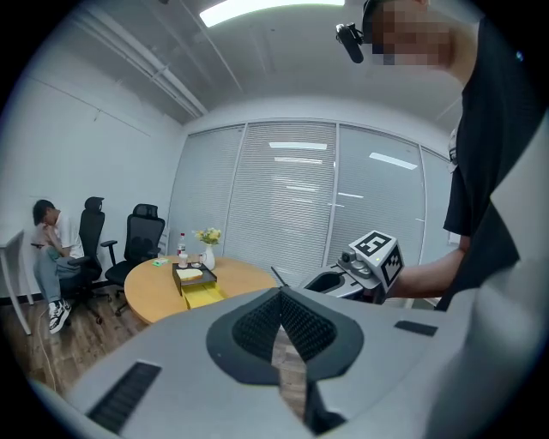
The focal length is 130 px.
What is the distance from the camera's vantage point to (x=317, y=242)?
3.897ft

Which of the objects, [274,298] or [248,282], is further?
[248,282]

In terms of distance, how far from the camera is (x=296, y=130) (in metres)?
1.292

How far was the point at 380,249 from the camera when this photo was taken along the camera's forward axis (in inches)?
6.75

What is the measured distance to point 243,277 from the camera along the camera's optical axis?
0.903 m

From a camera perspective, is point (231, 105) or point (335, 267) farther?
point (231, 105)

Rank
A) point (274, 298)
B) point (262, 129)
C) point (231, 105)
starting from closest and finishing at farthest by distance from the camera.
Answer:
point (274, 298) → point (262, 129) → point (231, 105)

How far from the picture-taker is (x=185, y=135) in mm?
1666

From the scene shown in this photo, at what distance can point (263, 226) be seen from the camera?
1310 millimetres

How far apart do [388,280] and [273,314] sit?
0.652ft

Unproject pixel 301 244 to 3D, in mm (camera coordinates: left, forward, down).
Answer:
(-243, 1220, 233)

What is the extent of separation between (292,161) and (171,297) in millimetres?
1449

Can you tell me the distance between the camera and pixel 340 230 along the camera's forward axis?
3.756 feet

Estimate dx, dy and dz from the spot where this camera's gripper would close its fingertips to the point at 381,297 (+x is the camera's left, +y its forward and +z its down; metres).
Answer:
(-0.175, 0.058, 0.081)

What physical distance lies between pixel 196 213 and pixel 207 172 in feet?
1.819

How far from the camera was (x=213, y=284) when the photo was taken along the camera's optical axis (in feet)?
2.148

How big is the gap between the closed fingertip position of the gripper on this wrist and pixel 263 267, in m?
1.261

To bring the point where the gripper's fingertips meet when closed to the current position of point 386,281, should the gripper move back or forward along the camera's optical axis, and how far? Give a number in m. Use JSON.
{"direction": "forward", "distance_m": 0.048}

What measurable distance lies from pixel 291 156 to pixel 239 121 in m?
0.936

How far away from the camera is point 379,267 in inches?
6.01

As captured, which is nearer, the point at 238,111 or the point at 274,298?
the point at 274,298

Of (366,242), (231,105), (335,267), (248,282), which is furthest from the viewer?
(231,105)

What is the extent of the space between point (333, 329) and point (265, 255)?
4.224ft

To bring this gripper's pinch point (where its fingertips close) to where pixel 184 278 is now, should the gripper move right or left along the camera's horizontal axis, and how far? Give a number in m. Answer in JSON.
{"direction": "left", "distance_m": 0.475}

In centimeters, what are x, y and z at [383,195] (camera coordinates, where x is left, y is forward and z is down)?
(-107.3, 106.2, -24.8)

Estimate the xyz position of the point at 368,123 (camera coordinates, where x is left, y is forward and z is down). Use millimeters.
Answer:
(-1090, 1119, -1159)

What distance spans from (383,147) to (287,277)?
1747 millimetres
